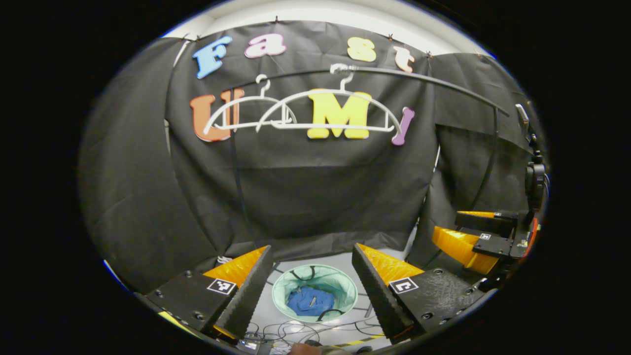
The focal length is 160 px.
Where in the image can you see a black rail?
(429, 79)

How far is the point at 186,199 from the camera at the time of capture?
0.687 metres

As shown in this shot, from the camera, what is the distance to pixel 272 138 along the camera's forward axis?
698 millimetres

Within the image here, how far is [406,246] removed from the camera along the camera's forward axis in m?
1.182

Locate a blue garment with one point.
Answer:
(310,301)

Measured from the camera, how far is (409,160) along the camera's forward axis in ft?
2.824

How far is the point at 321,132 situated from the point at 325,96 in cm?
20.3

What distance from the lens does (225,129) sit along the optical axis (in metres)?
0.615

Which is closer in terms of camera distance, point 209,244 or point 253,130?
point 253,130

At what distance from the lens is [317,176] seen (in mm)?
840

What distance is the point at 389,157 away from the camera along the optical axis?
87.5 cm

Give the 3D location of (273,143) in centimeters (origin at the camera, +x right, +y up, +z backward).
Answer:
(-19.4, 20.2, -70.9)

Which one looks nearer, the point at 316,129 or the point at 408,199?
the point at 316,129

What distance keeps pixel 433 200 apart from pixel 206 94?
1552 millimetres

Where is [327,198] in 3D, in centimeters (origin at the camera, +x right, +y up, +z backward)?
(7.6, -11.6, -93.3)

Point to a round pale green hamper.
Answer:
[345,288]

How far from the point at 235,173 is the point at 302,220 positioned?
1.846 ft

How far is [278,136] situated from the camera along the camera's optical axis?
70.1cm

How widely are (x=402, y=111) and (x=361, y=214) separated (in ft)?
2.709

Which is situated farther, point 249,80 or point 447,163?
point 447,163
